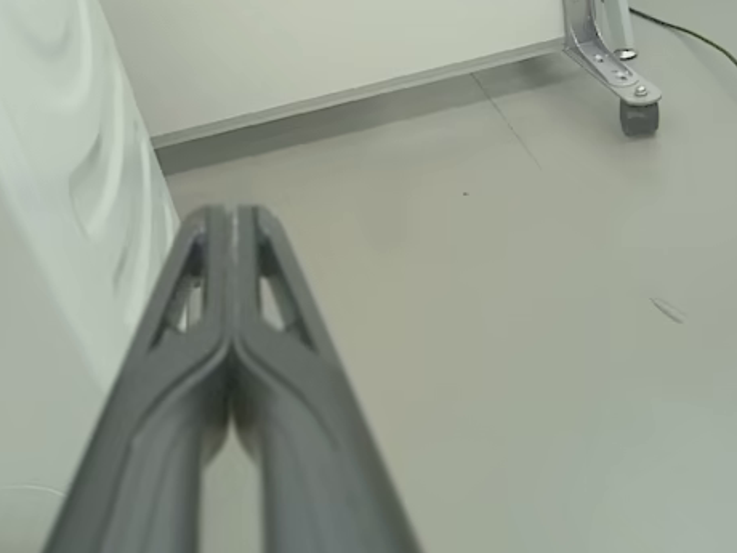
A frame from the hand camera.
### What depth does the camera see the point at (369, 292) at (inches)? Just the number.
33.7

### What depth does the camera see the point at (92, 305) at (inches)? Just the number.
19.9

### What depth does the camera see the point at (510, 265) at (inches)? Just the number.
33.7

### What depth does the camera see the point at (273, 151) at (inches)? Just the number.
45.0

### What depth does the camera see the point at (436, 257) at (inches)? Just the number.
34.9

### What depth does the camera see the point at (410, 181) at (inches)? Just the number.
39.8

